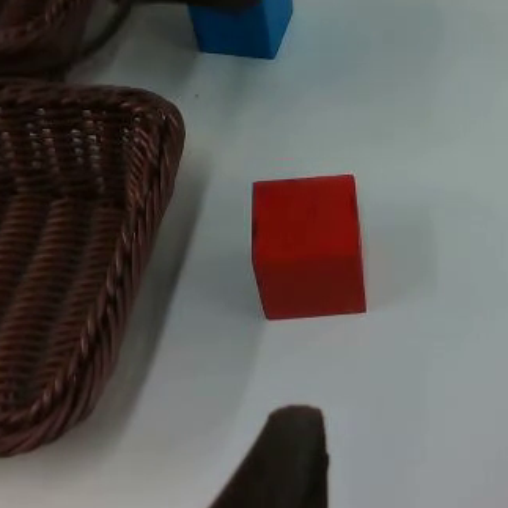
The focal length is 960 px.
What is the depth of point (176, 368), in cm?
45.2
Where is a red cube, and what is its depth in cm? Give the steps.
Location: (304, 220)
Edges: (300, 180), (311, 316)
Apparent span = √((311 − 300)² + (316 − 180)²) = 136 px
Actual span ≈ 6.6 cm
Depth = focal length × actual span / apparent span = 960 × 6.6 / 136 = 46.6 cm
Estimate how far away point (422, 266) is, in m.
0.483
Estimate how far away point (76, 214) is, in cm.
50.0
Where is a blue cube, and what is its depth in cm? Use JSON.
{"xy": [252, 32], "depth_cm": 57.6}
